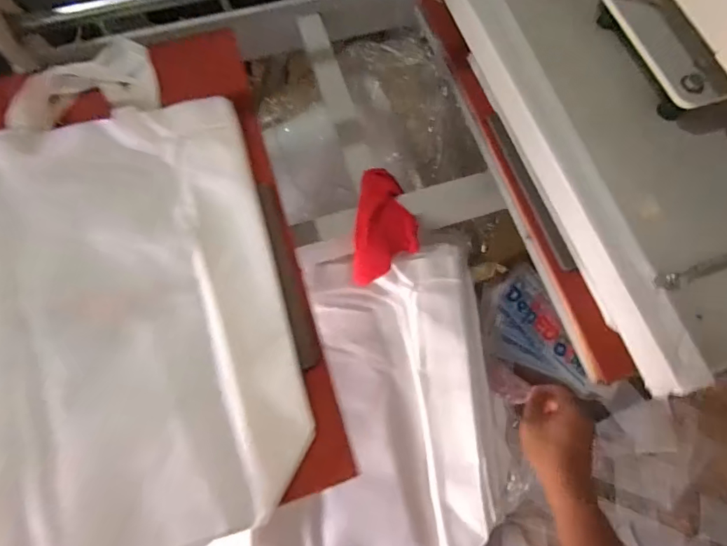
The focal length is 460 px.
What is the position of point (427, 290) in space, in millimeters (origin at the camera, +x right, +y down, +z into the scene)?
(100, 26, 703)

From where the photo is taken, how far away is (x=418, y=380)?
0.698 meters

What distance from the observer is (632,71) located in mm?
471

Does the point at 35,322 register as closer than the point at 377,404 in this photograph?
Yes

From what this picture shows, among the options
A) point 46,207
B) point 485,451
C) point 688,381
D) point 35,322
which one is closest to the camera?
point 688,381

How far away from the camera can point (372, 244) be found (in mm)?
637

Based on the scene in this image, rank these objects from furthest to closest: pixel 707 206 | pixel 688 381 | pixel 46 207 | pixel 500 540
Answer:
pixel 500 540 → pixel 46 207 → pixel 707 206 → pixel 688 381

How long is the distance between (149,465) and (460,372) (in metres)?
0.423

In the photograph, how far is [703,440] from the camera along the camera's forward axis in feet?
4.398

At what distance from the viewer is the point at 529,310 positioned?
86.5cm

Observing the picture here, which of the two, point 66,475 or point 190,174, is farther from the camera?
point 190,174

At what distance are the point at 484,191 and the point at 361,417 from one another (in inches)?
15.39

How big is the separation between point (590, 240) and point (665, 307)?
0.083 meters

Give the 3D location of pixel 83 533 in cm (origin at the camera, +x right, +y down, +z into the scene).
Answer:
(-25.2, 23.4, 43.5)

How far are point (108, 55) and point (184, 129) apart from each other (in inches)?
7.95

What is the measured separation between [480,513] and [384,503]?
0.136 m

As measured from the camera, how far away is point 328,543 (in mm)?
660

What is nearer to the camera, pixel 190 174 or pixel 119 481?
pixel 119 481

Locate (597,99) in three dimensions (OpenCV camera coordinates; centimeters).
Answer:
(25.9, -19.2, 48.8)

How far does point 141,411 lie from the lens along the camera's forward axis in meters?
0.462

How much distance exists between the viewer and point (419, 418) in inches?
27.19

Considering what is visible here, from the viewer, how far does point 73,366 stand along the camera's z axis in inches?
18.45

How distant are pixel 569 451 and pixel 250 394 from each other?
1.121 feet
